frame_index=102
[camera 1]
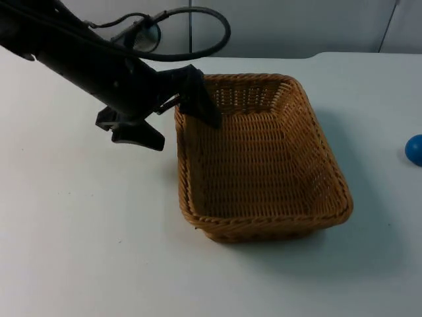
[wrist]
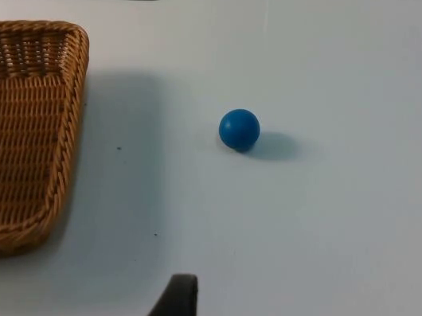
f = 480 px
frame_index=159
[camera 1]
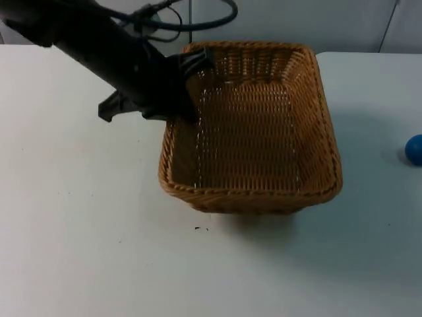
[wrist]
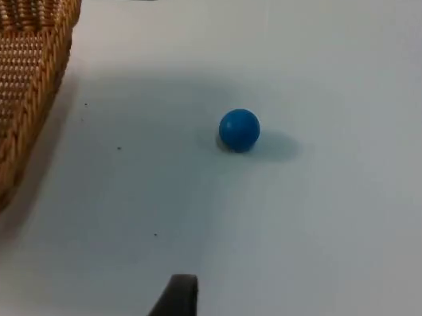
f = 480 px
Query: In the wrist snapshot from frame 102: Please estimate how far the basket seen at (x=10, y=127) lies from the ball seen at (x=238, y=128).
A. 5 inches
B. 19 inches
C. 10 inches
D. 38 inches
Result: C. 10 inches
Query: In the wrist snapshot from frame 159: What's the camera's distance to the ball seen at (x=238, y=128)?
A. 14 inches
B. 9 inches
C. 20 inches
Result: C. 20 inches
